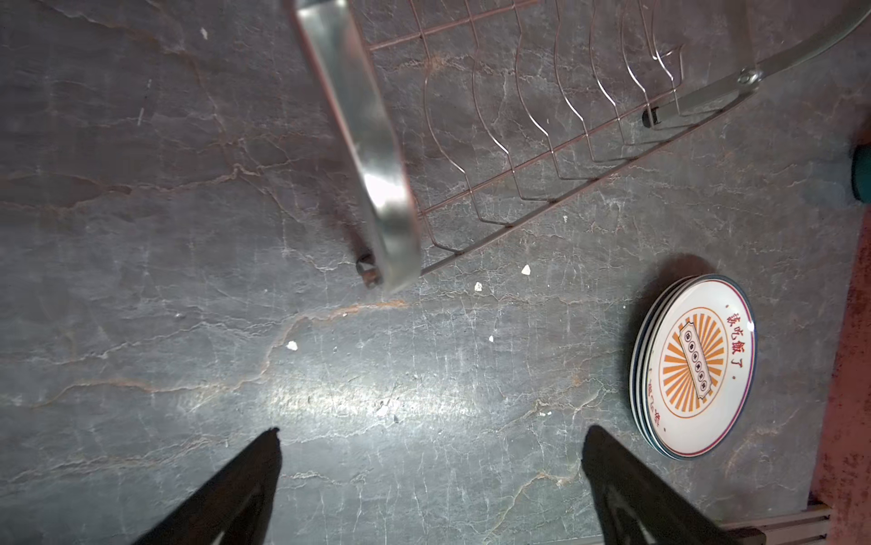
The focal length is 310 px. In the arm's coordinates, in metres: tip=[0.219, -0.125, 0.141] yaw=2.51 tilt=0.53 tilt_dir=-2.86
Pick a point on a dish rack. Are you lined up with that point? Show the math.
Dish rack: pixel (603, 48)
Where the gripper would land: (364, 337)
Error right in the picture ≈ 0.218 m
Error up in the picture ≈ 0.231 m
Picture right, in the arm's axes = (cos(yaw), sin(yaw)) = (cos(2.51), sin(2.51)) = (-0.807, 0.590)
Picture up, in the arm's axes = (-sin(yaw), cos(yaw)) = (-0.590, -0.807)
Move = error right * picture right + error up * picture up = 0.218 * (-0.807, 0.590) + 0.231 * (-0.590, -0.807) = (-0.312, -0.058) m
Goal = tip + move = (0.219, -0.125) + (-0.312, -0.058) = (-0.093, -0.183) m
Distance to move = sqrt((-0.312)^2 + (-0.058)^2) = 0.317 m
Lined up (within 0.02 m)? 0.317 >= 0.02, so no
